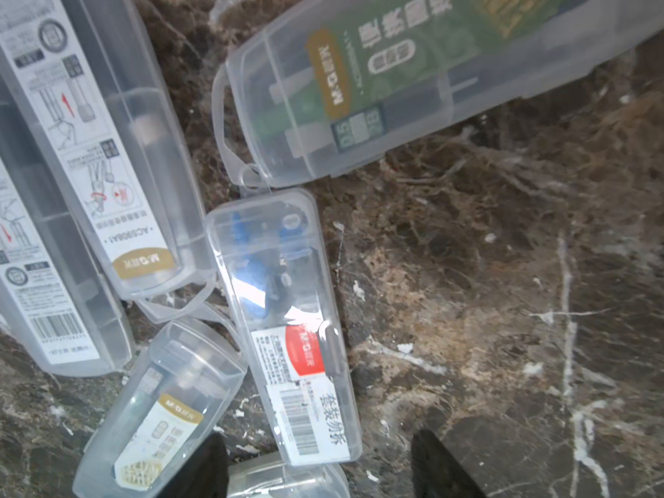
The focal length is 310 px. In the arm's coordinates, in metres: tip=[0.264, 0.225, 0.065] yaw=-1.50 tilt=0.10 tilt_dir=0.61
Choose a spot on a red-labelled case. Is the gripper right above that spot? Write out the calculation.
Red-labelled case: at (289, 343)
Where the gripper would land: (325, 365)
Offset right in the picture: about -0.015 m
Offset up in the picture: about 0.010 m
Picture right, in the arm's axes = (cos(yaw), sin(yaw)) = (cos(-1.50), sin(-1.50)) = (0.071, -0.997)
Picture up, in the arm's axes = (-sin(yaw), cos(yaw)) = (0.997, 0.071)
Move = offset right * picture right + offset up * picture up = -0.015 * (0.071, -0.997) + 0.010 * (0.997, 0.071) = (0.009, 0.016) m
New position = tip + move = (0.264, 0.225) + (0.009, 0.016) = (0.273, 0.241) m
Length of the move = sqrt(0.009^2 + 0.016^2) = 0.018 m
Lined up (within 0.02 m)? 0.018 < 0.02, so yes
